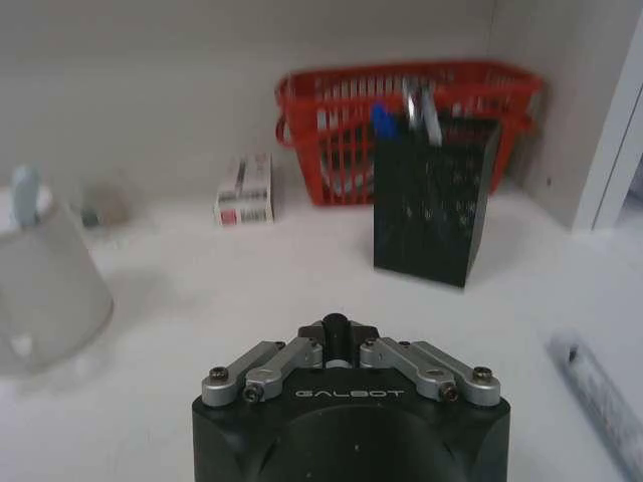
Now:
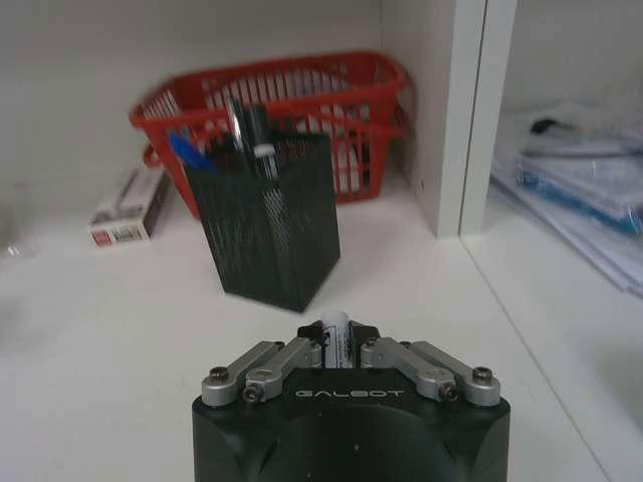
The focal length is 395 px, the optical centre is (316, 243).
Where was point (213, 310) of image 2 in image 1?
[367, 284]
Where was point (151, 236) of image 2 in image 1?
[274, 219]
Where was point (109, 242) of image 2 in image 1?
[234, 221]
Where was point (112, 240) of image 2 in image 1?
[237, 219]
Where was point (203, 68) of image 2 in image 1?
[315, 68]
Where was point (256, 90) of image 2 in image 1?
[364, 91]
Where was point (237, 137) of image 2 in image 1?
[409, 116]
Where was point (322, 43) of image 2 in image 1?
[431, 50]
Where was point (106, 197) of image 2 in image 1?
[225, 181]
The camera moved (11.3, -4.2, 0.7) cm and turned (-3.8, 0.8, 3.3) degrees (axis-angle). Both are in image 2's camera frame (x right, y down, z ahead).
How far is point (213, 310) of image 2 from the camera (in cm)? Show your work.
In image 1: (367, 284)
Lens distortion: small
With the camera's turn undone = (367, 284) rotated by (3.8, -0.8, -3.3) degrees = (363, 255)
Disparity in x = 363 - 213 = 150 px
Pixels from centre = 363 - 316 = 47 px
Depth = (focal length * move right - pixels from centre * move ahead) / disparity = (395 * 11.3 - 47 * 0.7) / 150 = (4463.5 - 32.9) / 150 = 4430.6 / 150 = 29.5 cm
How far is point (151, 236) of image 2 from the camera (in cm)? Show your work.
In image 1: (274, 219)
Lens distortion: small
With the camera's turn undone = (274, 219) rotated by (3.8, -0.8, -3.3) degrees = (266, 195)
Disparity in x = 266 - 151 = 115 px
Pixels from centre = 266 - 316 = -50 px
Depth = (focal length * move right - pixels from centre * move ahead) / disparity = (395 * 11.3 - (-50) * 0.7) / 115 = (4463.5 - (-35)) / 115 = 4498.5 / 115 = 39.1 cm
